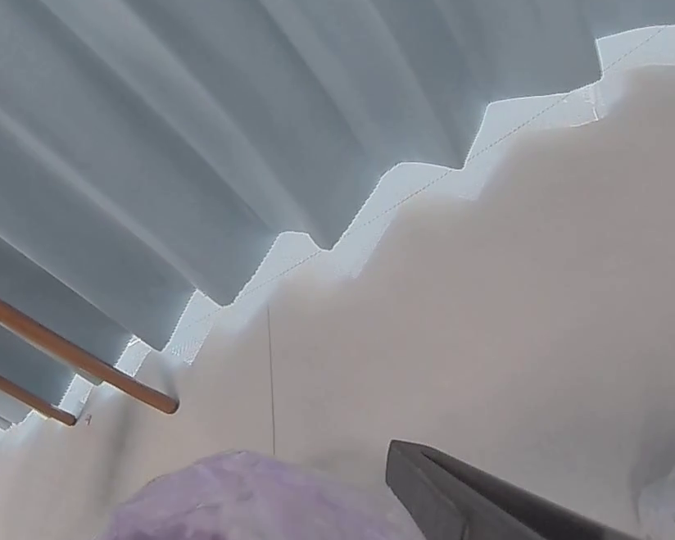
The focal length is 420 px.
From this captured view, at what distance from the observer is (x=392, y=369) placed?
1.648 ft

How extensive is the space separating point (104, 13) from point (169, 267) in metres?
0.454

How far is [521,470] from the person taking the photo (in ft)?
1.198

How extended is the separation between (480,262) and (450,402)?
174mm

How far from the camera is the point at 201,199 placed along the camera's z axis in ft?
1.988

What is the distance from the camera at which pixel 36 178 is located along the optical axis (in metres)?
0.527

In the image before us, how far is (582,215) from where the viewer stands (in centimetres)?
48.0

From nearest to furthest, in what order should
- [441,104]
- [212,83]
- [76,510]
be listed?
[212,83] → [441,104] → [76,510]

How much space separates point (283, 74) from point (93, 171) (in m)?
0.281

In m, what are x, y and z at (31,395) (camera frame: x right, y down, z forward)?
(-0.614, 0.274, 0.700)

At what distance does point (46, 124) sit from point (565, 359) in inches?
25.12

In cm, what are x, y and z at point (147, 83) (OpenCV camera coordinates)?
(-24.0, -25.0, 48.9)

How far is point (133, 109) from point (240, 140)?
0.564 feet

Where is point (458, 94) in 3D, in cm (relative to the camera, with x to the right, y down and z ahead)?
(17.0, -22.8, 55.7)

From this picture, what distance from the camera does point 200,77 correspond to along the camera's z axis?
0.428 m

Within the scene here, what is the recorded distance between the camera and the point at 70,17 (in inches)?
15.98

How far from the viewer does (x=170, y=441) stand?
1.985 feet

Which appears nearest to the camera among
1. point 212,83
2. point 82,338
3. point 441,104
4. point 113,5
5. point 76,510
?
point 113,5

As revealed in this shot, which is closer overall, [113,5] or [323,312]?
[113,5]

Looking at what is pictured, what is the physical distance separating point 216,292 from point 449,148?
1.336ft

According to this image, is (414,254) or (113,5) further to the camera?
(414,254)

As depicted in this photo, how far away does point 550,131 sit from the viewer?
1.891 feet

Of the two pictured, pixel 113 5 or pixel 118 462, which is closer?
pixel 113 5
